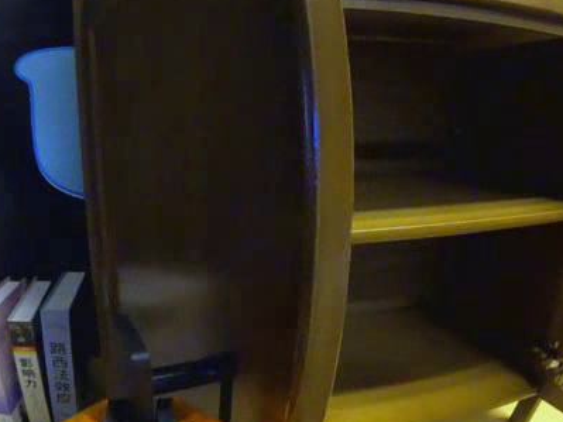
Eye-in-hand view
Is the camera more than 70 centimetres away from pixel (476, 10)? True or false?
false

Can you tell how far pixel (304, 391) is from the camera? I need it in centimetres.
11 centimetres

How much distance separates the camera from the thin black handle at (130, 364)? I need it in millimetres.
114 millimetres

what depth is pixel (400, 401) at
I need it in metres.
0.54 metres

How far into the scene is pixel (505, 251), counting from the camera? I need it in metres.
0.66 metres

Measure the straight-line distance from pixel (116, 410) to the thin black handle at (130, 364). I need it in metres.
0.02 metres

